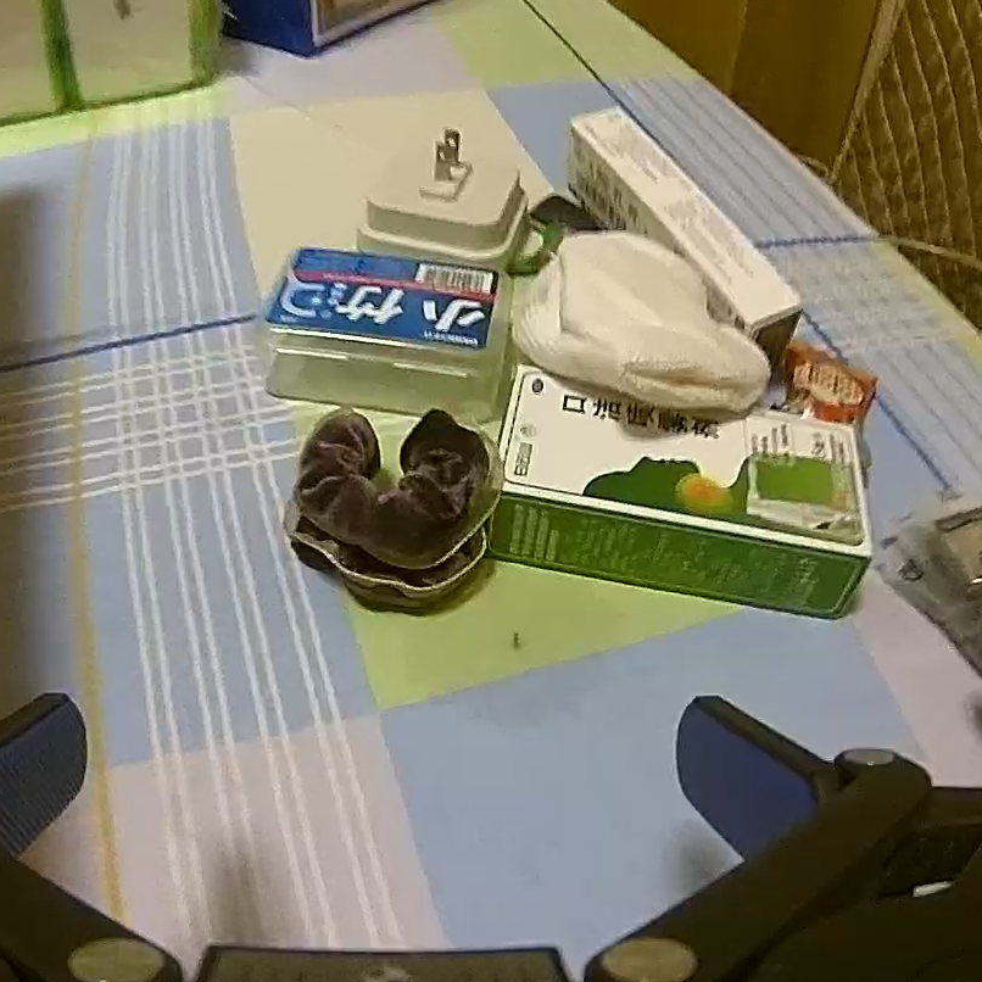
How far should the jaws open to grab the cardboard box at (749, 508)?
=> My estimate is 5.3 cm.
Quick one: depth of the cardboard box at (749, 508)?
=> Looks like 24.6 cm.
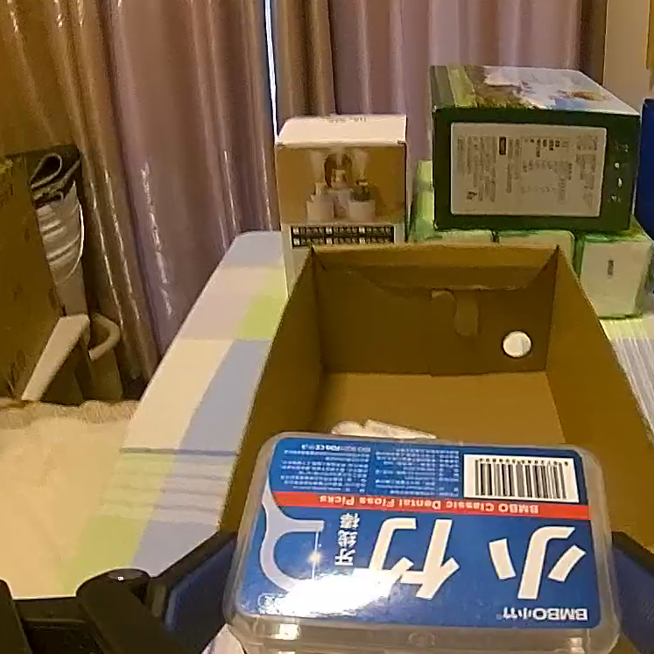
Quick one: depth of the blue label at (369, 531)?
=> Looks like 13.6 cm.
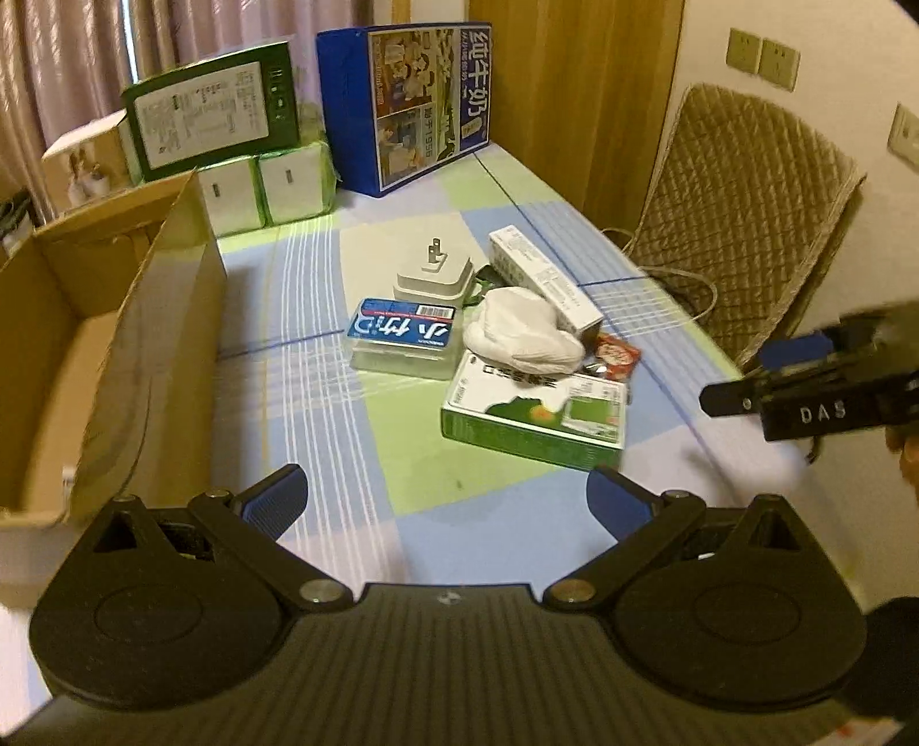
Quick one: depth of the white cloth?
=> Looks like 27.6 cm.
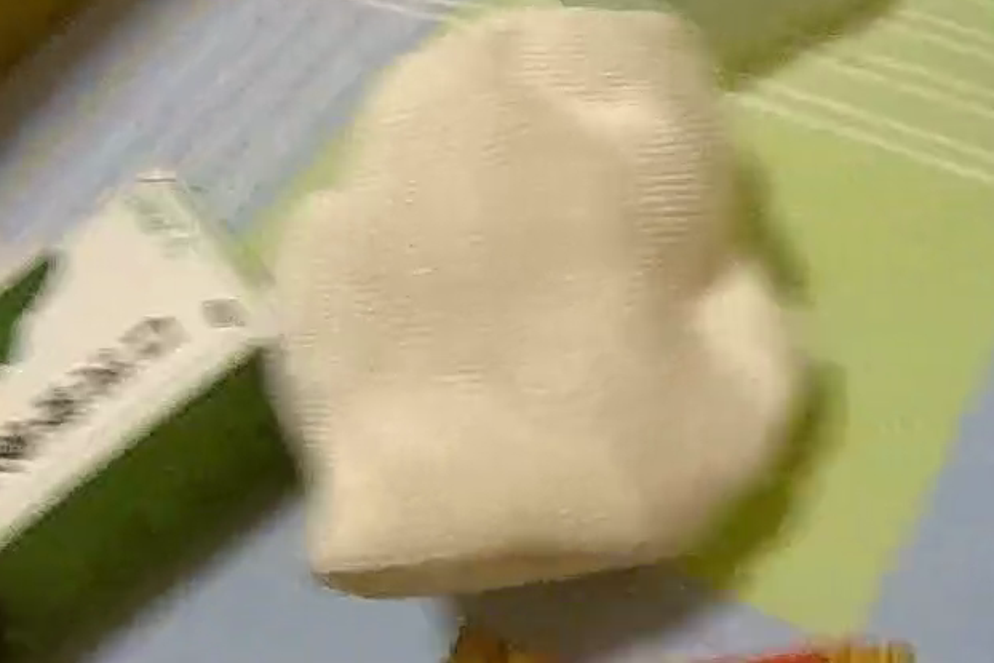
Quick one: depth of the white towel?
=> Looks like 17.2 cm.
